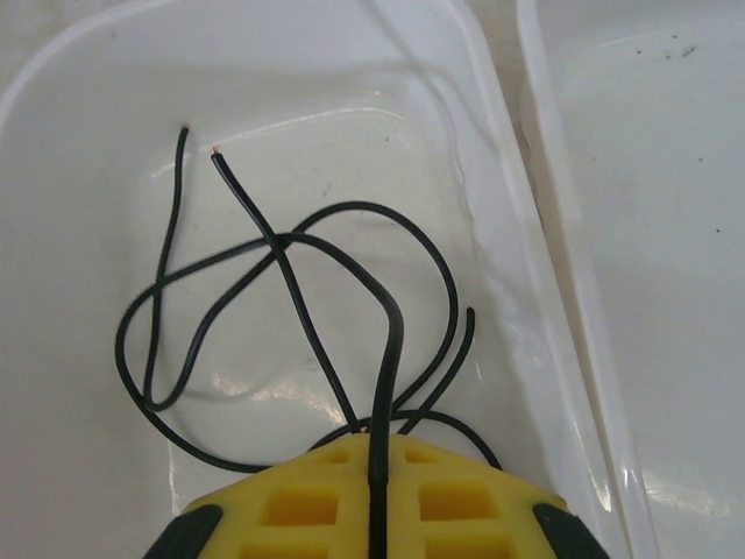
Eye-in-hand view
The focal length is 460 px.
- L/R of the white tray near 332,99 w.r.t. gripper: Left.
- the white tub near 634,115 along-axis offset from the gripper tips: 12.4 centimeters.
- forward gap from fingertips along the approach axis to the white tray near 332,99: 14.1 centimeters.
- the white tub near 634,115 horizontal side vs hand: Right.
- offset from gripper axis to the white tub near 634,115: 10.5 centimeters to the right and 5.4 centimeters up.
